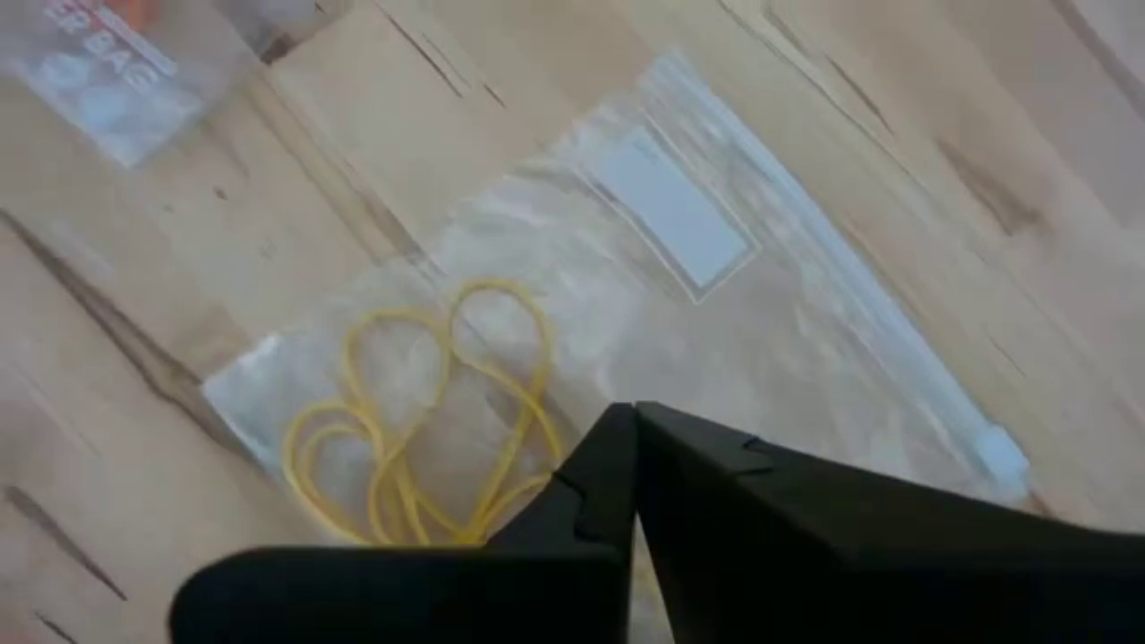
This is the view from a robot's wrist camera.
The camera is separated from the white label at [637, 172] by 16.1 cm.
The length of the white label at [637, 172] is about 4.7 cm.
